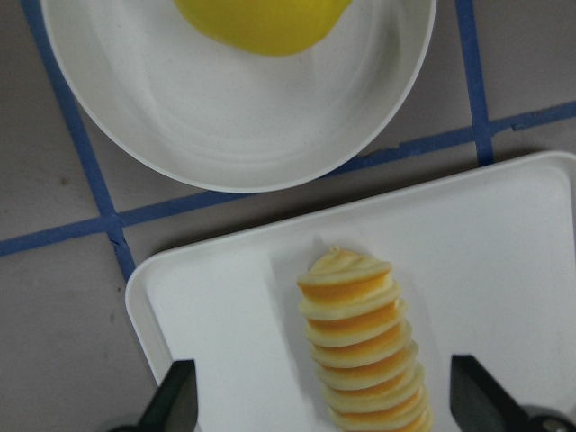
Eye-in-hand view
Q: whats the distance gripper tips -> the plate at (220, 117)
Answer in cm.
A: About 15.4 centimeters
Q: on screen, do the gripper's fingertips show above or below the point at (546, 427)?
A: Above
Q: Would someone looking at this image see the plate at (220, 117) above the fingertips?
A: Yes
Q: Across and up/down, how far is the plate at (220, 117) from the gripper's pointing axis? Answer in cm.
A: Left 5.3 centimeters; up 10.6 centimeters
